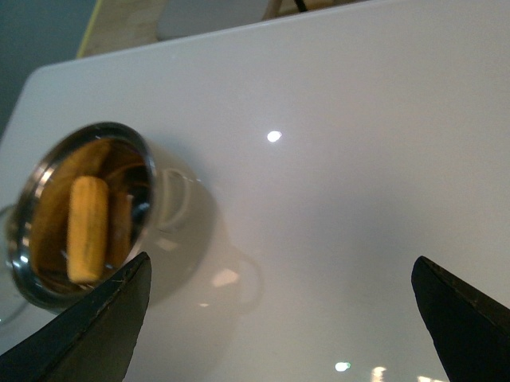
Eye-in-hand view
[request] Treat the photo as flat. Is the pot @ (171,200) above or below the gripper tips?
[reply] Above.
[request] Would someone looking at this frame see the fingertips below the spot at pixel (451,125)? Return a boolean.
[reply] True.
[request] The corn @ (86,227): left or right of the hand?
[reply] Left.
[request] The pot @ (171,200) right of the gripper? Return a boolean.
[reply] False
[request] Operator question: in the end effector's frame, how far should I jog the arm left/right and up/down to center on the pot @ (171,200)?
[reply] Left: 10.4 cm, then down: 11.7 cm.
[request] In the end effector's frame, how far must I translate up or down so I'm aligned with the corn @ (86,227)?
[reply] Down: 18.2 cm.
